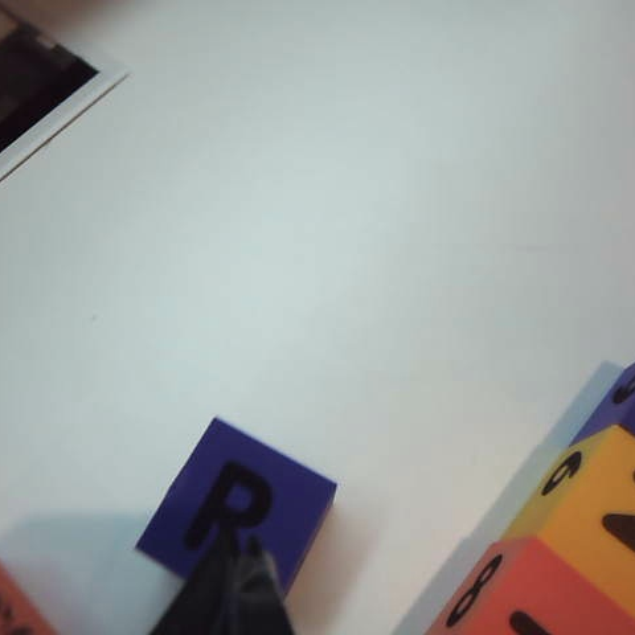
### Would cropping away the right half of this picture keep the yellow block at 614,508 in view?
No.

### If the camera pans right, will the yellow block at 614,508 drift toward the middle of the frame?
Yes.

